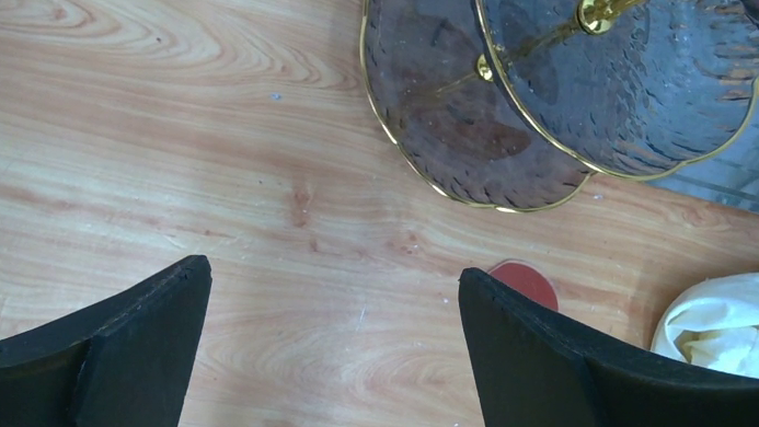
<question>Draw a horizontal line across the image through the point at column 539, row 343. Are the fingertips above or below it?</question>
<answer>above</answer>
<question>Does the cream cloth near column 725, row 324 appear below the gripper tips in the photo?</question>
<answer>yes</answer>
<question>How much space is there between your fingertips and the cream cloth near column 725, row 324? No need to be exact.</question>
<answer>39cm</answer>
